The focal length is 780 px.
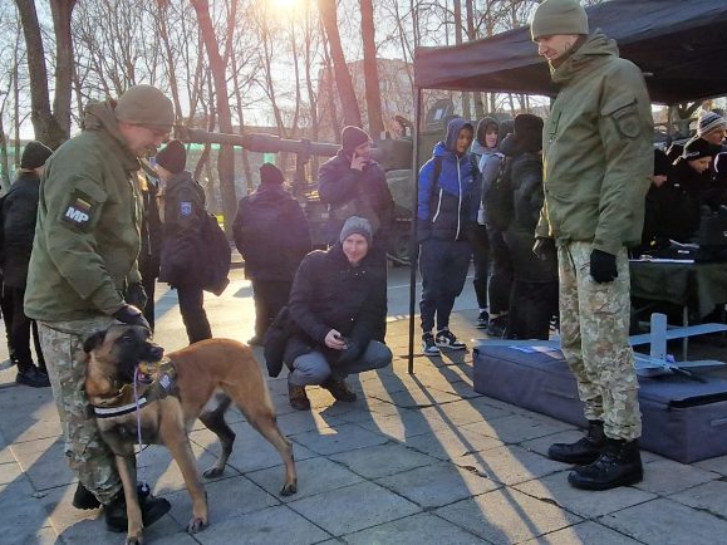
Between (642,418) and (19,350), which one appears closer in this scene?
(642,418)

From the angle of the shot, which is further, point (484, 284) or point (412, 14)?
point (412, 14)

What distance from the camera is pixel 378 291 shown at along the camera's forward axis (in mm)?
5176

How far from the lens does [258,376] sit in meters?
3.78

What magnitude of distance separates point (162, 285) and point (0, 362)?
5635mm

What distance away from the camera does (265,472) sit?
13.2 feet

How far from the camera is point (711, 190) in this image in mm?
6182

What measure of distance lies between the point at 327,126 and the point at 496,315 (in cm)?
4200

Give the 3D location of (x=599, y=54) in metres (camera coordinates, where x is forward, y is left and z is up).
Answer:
(3.47, -1.04, 0.96)

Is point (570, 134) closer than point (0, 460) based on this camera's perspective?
Yes

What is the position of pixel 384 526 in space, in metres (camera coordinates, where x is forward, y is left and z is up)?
(3.28, -0.09, -1.06)

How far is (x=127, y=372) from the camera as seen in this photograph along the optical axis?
3.01 meters

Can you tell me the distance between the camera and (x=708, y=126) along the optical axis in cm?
663

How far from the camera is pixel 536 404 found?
4.83 m

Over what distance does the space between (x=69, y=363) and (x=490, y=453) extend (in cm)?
217

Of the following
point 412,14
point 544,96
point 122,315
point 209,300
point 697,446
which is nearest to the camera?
point 122,315

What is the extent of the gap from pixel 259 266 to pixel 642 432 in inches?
143

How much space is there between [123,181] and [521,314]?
3750 millimetres

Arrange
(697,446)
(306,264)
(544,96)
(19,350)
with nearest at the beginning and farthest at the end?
1. (697,446)
2. (306,264)
3. (19,350)
4. (544,96)

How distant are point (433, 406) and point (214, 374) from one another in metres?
1.91

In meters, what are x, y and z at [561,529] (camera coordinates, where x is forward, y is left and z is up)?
(3.17, -0.80, -1.03)

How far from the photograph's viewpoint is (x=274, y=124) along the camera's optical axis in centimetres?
4611

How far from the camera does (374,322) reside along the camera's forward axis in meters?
5.15
